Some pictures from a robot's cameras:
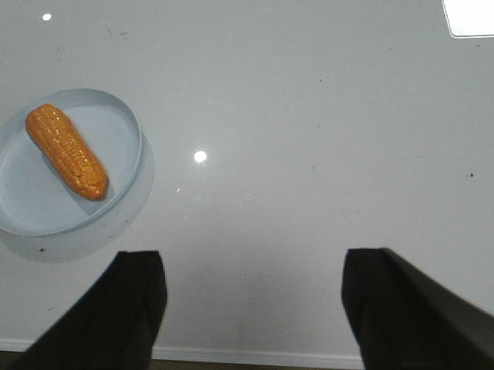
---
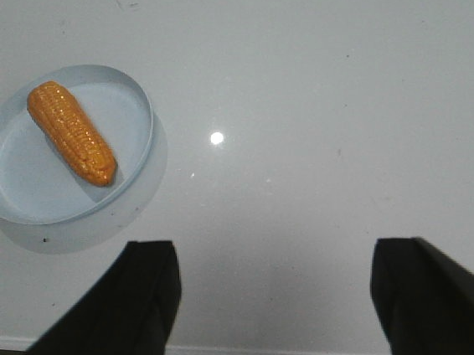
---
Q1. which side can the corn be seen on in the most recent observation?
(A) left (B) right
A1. A

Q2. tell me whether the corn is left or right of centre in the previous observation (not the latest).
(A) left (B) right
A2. A

